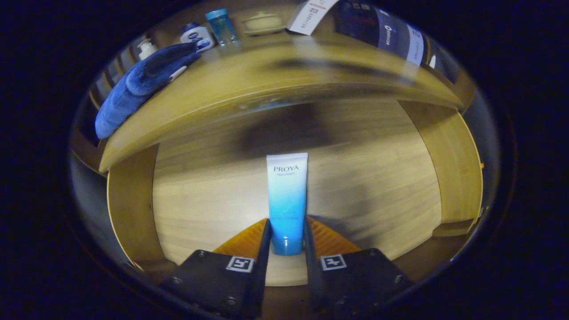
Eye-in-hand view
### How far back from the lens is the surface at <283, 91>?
7.1 centimetres.

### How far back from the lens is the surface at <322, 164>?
17.1 centimetres.

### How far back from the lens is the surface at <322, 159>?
17.3 centimetres.

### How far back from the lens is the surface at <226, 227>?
15.1 centimetres.

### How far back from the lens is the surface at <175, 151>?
19.8 centimetres.

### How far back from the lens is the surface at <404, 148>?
16.8 centimetres.

